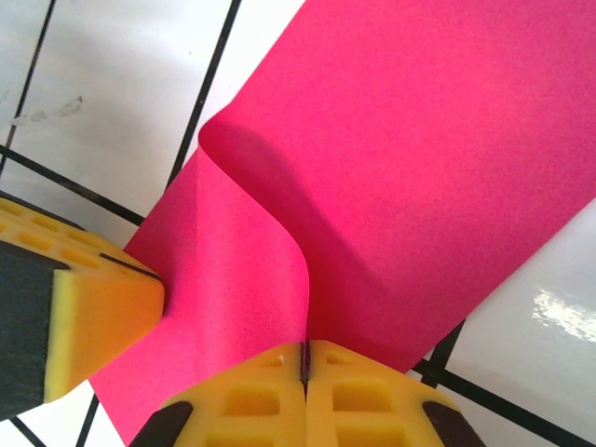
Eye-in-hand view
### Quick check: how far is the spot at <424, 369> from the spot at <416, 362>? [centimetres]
0.3 cm

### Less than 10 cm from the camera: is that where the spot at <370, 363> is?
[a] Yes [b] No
[a] Yes

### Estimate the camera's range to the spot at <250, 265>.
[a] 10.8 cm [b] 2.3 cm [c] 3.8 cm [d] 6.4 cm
[a] 10.8 cm

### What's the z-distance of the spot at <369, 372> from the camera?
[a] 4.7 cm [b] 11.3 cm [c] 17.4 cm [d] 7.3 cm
[d] 7.3 cm

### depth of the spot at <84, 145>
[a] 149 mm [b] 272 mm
[a] 149 mm

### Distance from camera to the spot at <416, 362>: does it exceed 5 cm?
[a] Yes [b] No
[a] Yes

